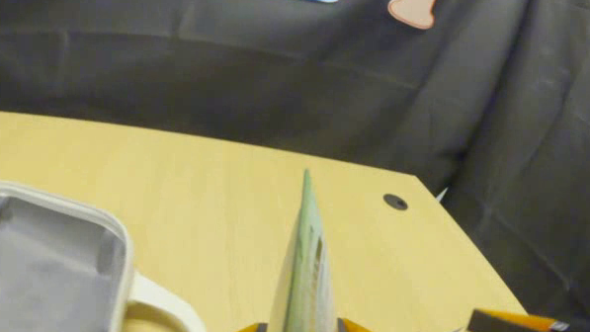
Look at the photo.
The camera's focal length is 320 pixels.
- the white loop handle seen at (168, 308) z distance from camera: 248 mm.
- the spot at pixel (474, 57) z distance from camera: 773 mm.
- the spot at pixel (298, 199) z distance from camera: 571 mm.
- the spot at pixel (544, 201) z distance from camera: 671 mm.
